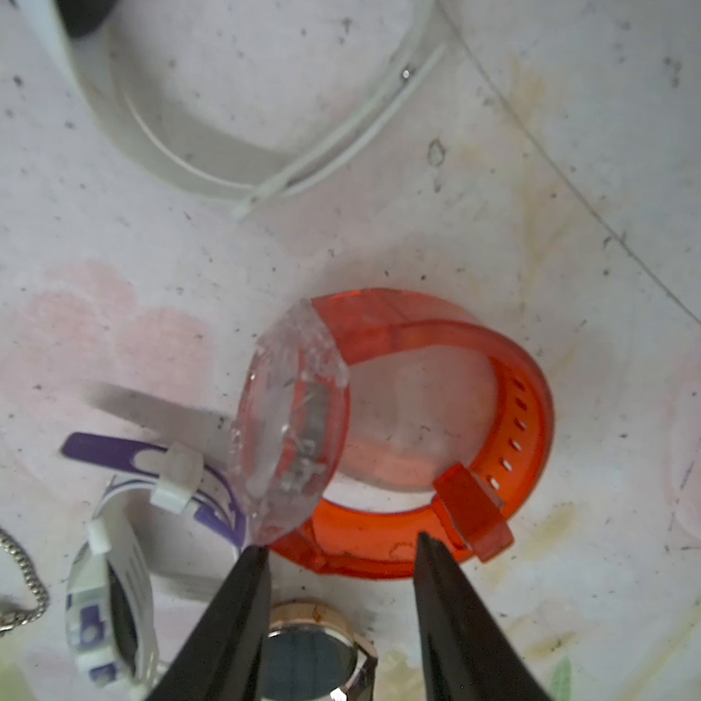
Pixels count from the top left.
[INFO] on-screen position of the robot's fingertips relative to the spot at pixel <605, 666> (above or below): Above.
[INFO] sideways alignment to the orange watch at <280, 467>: Left: 11mm.
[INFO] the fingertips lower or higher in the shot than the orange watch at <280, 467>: Lower.
